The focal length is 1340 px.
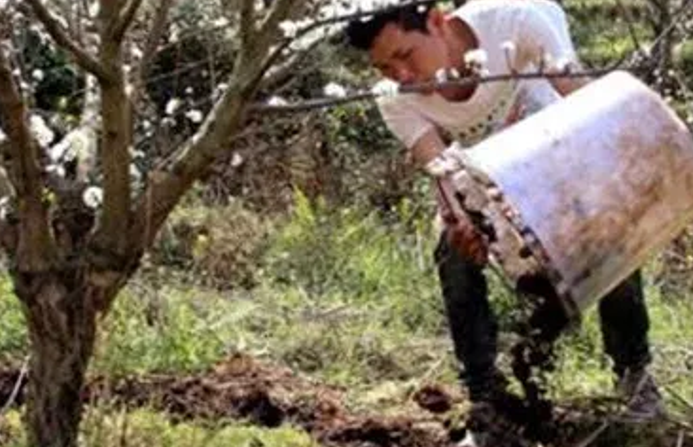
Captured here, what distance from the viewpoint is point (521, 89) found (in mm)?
3374

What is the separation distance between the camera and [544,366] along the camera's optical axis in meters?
3.00

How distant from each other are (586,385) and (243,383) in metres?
0.95

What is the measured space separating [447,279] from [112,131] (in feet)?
3.56

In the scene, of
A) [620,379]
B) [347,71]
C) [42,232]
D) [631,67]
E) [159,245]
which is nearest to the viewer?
[42,232]

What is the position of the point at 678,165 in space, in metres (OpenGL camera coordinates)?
(0.72, 0.12, -2.91)

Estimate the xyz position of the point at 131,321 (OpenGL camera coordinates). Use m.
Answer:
(-0.68, -0.31, -4.23)

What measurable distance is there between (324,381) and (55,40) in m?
1.83

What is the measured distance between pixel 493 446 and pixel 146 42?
1214mm

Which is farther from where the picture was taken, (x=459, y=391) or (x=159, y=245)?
(x=159, y=245)

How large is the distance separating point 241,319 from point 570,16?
9.76 m

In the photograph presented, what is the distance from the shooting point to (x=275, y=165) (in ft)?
24.7

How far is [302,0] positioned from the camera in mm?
2920

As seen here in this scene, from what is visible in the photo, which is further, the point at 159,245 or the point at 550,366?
the point at 159,245

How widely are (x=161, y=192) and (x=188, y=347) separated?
4.74ft

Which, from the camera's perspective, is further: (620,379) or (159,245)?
(159,245)

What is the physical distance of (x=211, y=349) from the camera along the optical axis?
13.5ft

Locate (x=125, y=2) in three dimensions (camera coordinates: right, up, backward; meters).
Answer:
(-0.41, 0.41, -2.48)

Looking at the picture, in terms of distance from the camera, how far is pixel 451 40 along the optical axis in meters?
3.26

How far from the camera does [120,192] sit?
8.65 feet

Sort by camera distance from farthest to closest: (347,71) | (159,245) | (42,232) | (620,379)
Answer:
(347,71) → (159,245) → (620,379) → (42,232)

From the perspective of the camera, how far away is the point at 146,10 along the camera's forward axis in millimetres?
4835

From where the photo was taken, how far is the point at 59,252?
9.00ft
